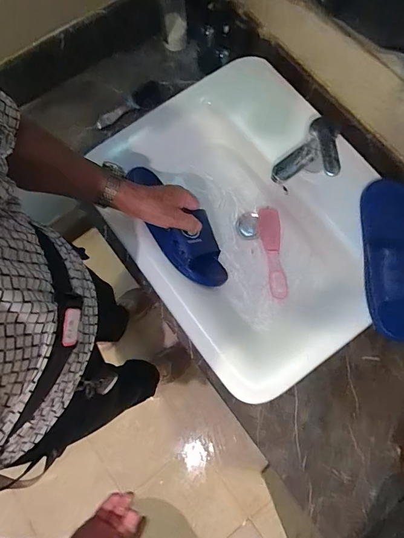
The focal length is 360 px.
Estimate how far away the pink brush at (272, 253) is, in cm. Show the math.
Edges: (266, 206), (277, 299)
Physical span across the view ~ 18.2 cm
Span in pixels = sqrt((277 - 266)**2 + (299 - 206)**2) = 94 px
Depth = focal length * physical span / span in pixels = 360 * 18.2 / 94 = 69.7 cm
